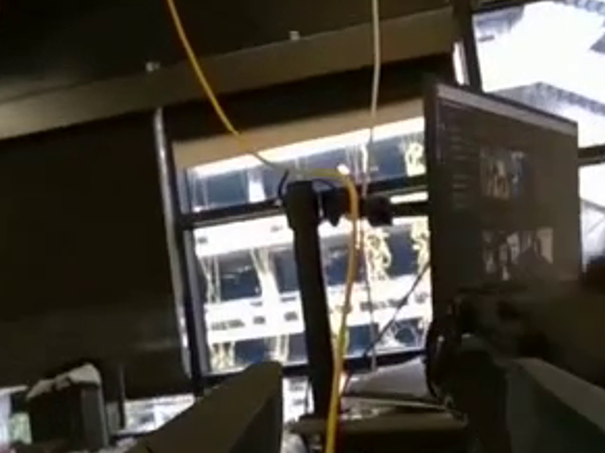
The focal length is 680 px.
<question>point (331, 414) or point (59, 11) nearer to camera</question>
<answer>Looks like point (331, 414).</answer>
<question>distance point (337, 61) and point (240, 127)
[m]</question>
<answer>Around 0.57 m.</answer>
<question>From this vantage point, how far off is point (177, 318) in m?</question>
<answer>Estimated at 3.33 m.</answer>
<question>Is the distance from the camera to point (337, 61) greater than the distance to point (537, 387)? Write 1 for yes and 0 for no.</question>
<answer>1</answer>
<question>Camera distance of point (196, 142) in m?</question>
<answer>Close to 3.42 m.</answer>
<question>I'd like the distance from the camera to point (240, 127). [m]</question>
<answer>That's 3.36 m.</answer>
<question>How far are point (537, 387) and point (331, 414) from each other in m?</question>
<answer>Around 0.92 m, point to point.</answer>
